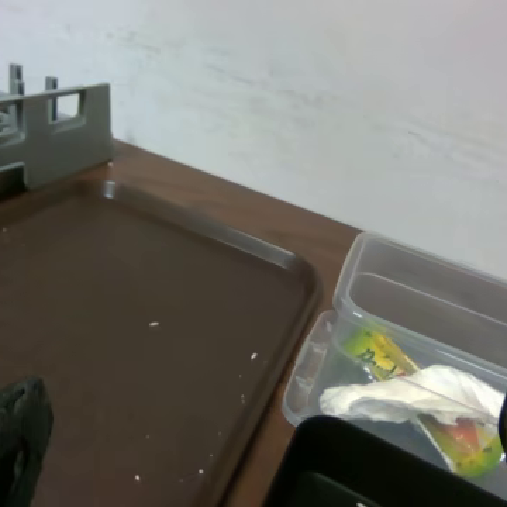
Would a 38 cm advance of the TCP along its approach vector fall short of the brown tray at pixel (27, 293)? Write 1 for yes and 0 for no. Answer: 0
In this picture, the brown tray is left of the gripper or right? Reply in plain English. Answer: Left, judging by the image.
